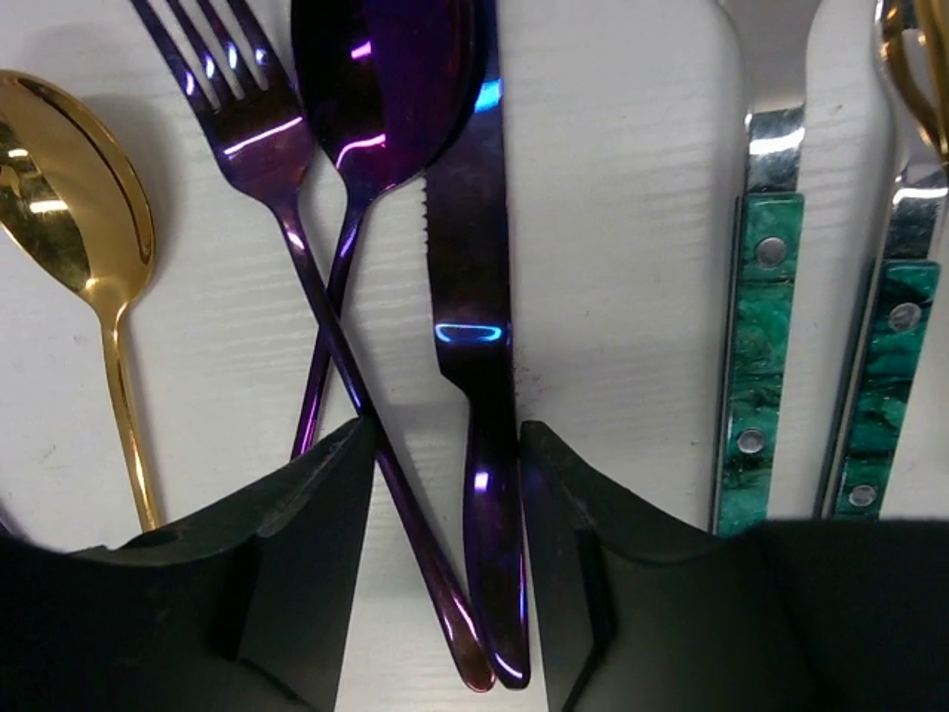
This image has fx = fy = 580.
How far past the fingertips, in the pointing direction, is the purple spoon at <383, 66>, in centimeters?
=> The along-axis distance from the fingertips to the purple spoon at <383, 66> works out to 4.1 centimeters.
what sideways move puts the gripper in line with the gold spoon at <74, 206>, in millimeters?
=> The left-right offset of the gold spoon at <74, 206> with respect to the end effector is 79 millimeters to the left.
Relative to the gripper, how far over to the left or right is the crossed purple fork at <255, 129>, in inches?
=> For the fingers to line up with the crossed purple fork at <255, 129>, the hand should shift 1.6 inches to the left.
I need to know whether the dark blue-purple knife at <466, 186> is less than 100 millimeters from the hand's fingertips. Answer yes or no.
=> yes
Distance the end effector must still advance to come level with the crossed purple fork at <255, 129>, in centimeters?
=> Only counting the approach direction, the crossed purple fork at <255, 129> is forward of the fingertip plane by 3.8 centimeters.
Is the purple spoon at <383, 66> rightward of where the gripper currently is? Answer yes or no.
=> no
